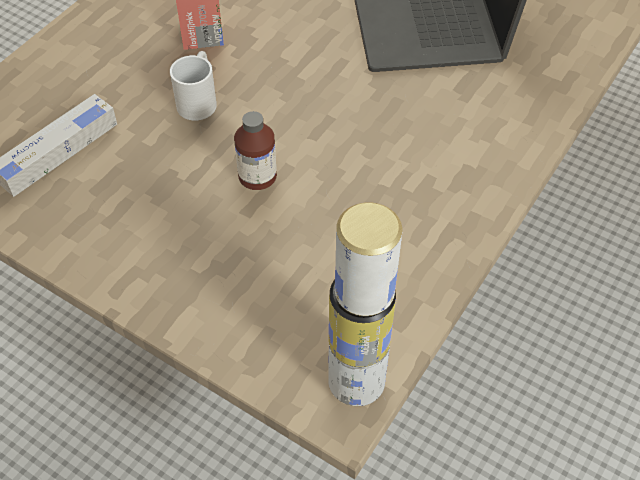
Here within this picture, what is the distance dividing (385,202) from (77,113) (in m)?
0.500

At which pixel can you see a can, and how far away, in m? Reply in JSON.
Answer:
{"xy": [367, 258], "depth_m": 0.882}

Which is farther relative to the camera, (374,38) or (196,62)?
(374,38)

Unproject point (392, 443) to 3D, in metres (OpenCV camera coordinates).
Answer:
(0.142, 0.400, 1.763)

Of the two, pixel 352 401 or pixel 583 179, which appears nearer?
pixel 352 401

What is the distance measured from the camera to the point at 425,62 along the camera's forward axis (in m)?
1.509

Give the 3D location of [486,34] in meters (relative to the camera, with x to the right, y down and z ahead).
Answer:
(0.288, -0.355, 1.550)

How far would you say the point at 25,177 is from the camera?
1348 millimetres

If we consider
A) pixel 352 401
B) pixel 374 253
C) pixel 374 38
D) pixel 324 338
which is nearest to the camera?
pixel 374 253

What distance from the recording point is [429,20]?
1570mm

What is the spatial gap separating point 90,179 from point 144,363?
0.604 meters

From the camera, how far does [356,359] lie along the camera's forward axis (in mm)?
1041

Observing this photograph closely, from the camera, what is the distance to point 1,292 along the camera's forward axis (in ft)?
6.460

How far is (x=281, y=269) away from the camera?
50.23 inches

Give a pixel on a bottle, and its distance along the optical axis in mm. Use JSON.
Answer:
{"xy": [255, 152], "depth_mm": 1292}

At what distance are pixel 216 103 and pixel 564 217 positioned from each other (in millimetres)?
984

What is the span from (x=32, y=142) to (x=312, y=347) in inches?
21.37

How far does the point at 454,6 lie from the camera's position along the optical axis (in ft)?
5.222

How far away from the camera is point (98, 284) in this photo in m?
1.261
